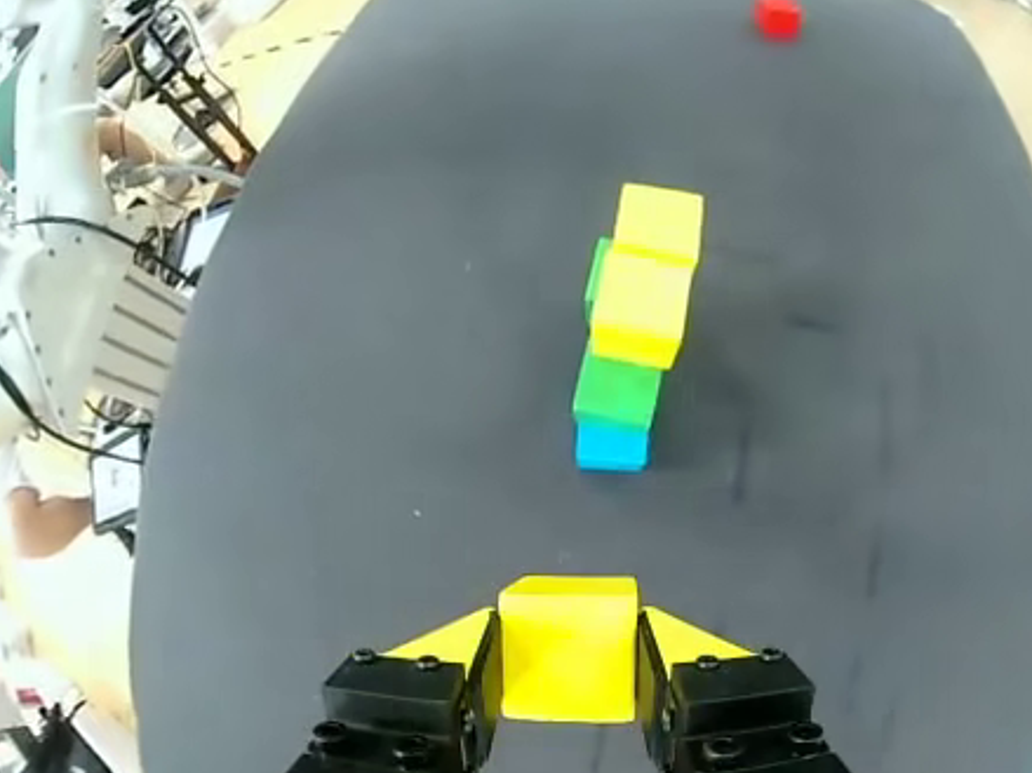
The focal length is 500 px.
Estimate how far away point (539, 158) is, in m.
0.27
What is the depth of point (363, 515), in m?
0.24
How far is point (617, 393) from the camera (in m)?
0.18
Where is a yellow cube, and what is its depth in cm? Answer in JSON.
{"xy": [657, 226], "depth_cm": 16.4}
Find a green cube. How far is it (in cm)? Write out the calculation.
Location: (614, 391)
Edge pixels: (577, 383), (657, 401)
Apparent span = √((657 − 577)² + (401 − 383)²) = 82 px
Actual span ≈ 3.1 cm
Depth = focal length × actual span / apparent span = 500 × 3.1 / 82 = 18.9 cm
